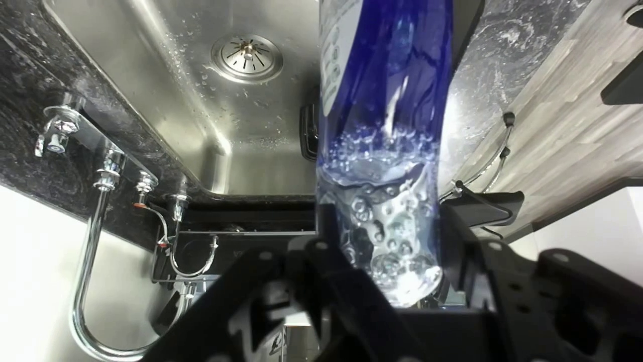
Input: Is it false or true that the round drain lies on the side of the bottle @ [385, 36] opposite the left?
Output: false
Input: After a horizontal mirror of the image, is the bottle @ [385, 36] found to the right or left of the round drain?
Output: left
